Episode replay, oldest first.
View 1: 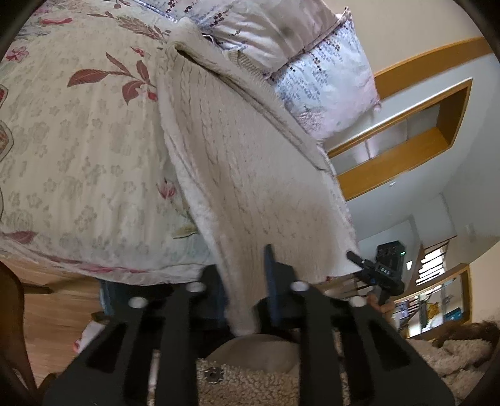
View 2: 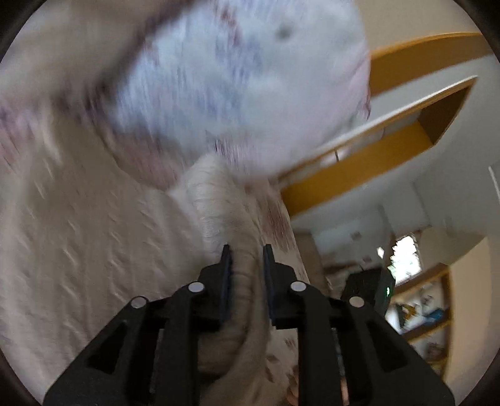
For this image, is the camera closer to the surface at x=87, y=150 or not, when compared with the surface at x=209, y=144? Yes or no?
Yes.
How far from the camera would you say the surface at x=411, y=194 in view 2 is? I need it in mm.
~2542 millimeters.
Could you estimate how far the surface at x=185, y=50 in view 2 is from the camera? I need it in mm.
~139 millimeters.
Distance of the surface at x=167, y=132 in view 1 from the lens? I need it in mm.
~114 millimeters.
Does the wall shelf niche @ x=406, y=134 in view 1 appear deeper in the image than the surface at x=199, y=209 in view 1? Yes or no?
Yes.
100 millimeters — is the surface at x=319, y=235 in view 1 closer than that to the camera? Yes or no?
No.
